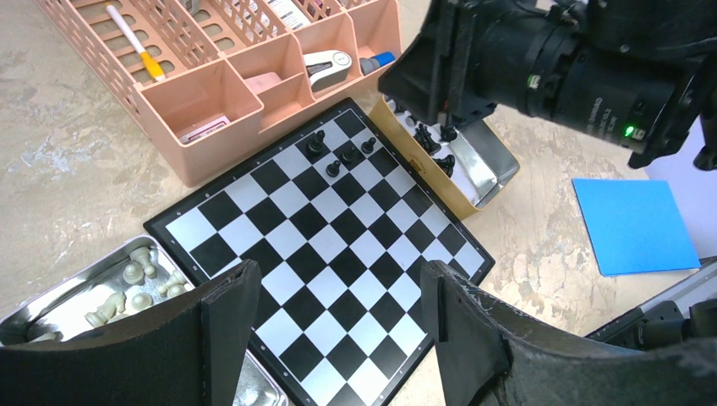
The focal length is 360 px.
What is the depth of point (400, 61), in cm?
28.7
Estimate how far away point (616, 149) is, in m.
0.676
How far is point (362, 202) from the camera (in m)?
0.420
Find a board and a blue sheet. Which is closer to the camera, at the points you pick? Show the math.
Board: at (339, 234), depth ≈ 39.6 cm
Blue sheet: at (631, 215), depth ≈ 60.9 cm
Compare the depths: 39.6 < 60.9
Answer: board
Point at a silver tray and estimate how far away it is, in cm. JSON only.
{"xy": [53, 313], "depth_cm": 29.1}
